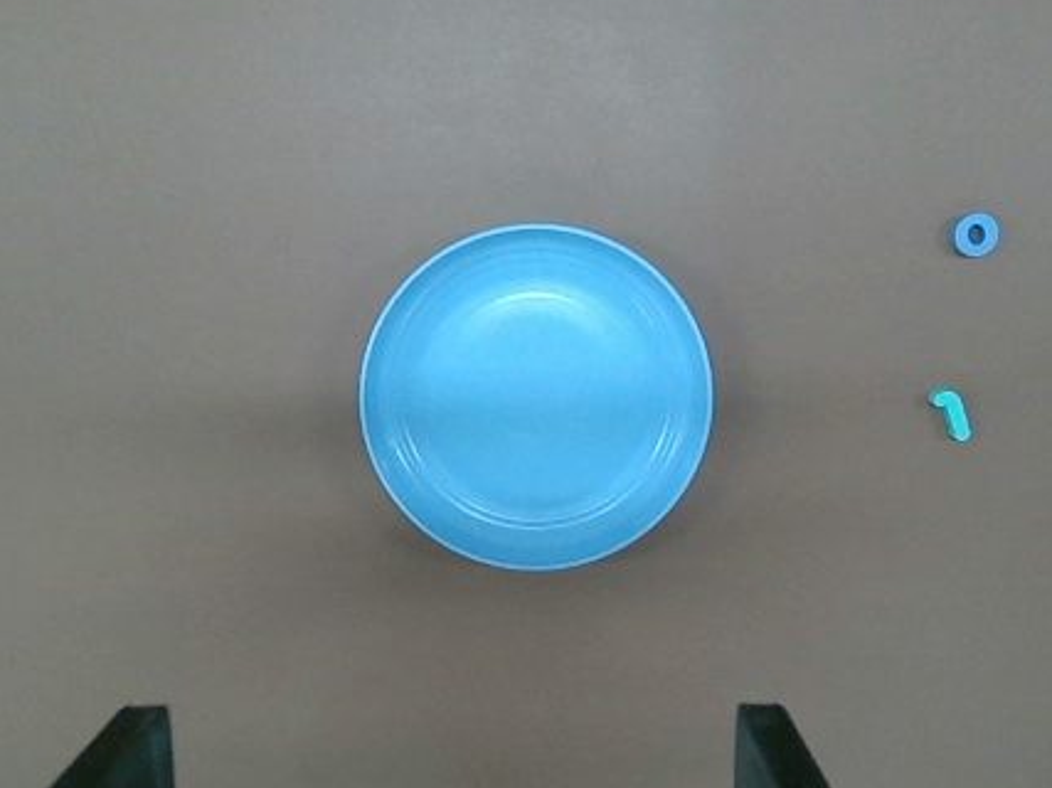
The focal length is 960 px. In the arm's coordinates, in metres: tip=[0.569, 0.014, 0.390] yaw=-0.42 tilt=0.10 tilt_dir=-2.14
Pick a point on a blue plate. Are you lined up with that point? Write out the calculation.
Blue plate: at (535, 395)
Spot straight below the gripper: (509, 348)
Error right in the picture ≈ 0.014 m
Error up in the picture ≈ -0.027 m
Picture right, in the arm's axes = (cos(yaw), sin(yaw)) = (cos(-0.42), sin(-0.42)) = (0.913, -0.408)
Picture up, in the arm's axes = (-sin(yaw), cos(yaw)) = (0.408, 0.913)
Move = error right × picture right + error up × picture up = 0.014 × (0.913, -0.408) + (-0.027) × (0.408, 0.913) = (0.002, -0.030) m
Goal = tip + move = (0.569, 0.014) + (0.002, -0.030) = (0.571, -0.016) m
Length of the move = √(0.002² + (-0.030)²) = 0.030 m
Lined up (within 0.02 m)? 0.030 ≥ 0.02, so no
